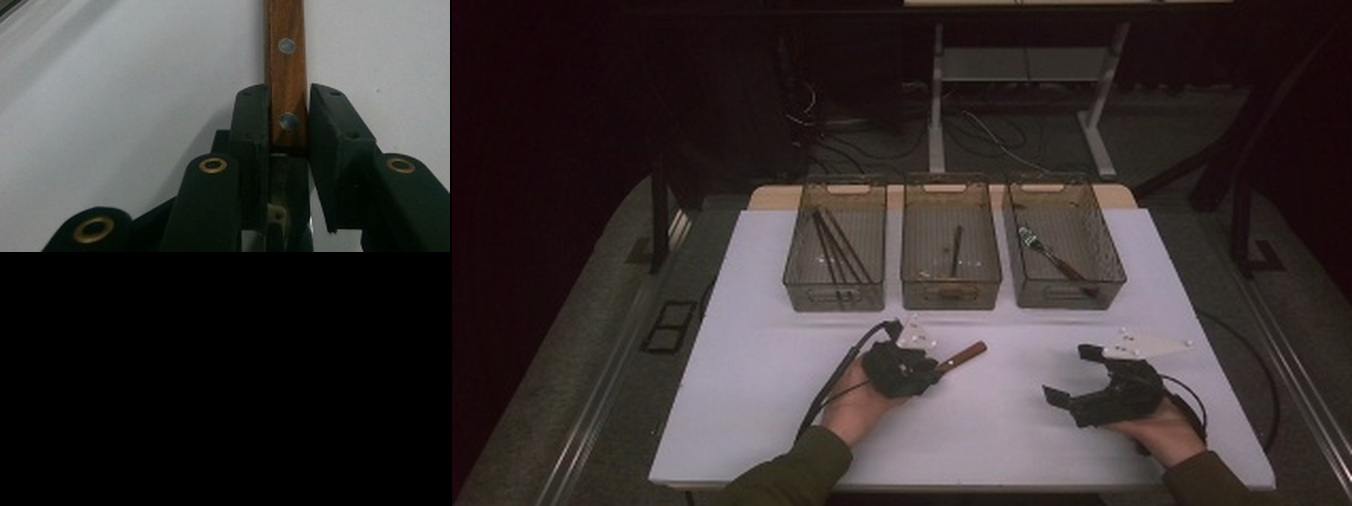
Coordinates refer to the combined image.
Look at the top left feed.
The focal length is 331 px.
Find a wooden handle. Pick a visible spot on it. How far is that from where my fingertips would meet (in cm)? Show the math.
Where the fingertips would meet: pixel (286, 114), depth ≈ 11.4 cm
Wooden handle: pixel (283, 33), depth ≈ 10.6 cm
Forward = object depth - fingertip depth = 10.6 - 11.4 = -0.8 cm
Right of the fingertips ≈ -0.2 cm
Down from the fingertips ≈ -2.6 cm
Total distance = √(forward² + right² + down²) = √((-0.8)² + (-0.2)² + (-2.6)²) = 2.7 cm
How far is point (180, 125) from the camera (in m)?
0.11
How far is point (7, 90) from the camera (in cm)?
11.5
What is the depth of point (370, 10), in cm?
13.5
